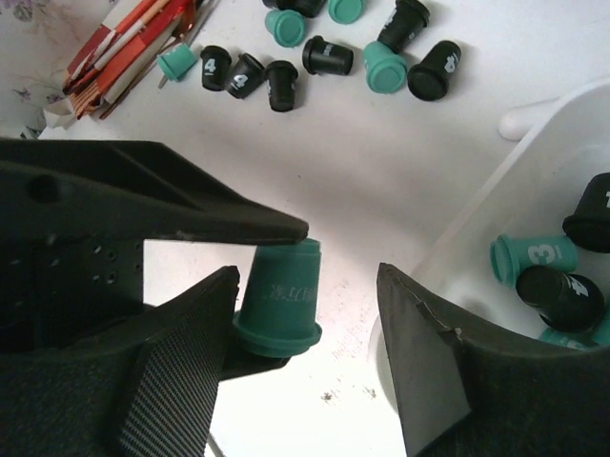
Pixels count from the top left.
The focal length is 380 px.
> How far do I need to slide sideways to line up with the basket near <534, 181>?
16.5 cm right
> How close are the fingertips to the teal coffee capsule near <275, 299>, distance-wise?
about 1.6 cm
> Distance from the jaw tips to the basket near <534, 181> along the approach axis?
about 11.3 cm
